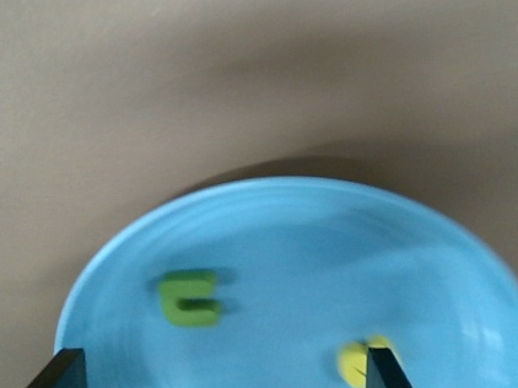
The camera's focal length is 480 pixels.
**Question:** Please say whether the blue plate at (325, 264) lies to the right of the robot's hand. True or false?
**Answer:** True.

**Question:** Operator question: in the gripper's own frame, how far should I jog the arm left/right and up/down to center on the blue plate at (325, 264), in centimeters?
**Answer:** 3.8 centimeters right, 2.5 centimeters up.

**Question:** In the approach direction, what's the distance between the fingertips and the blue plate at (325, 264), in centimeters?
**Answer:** 3.0 centimeters.

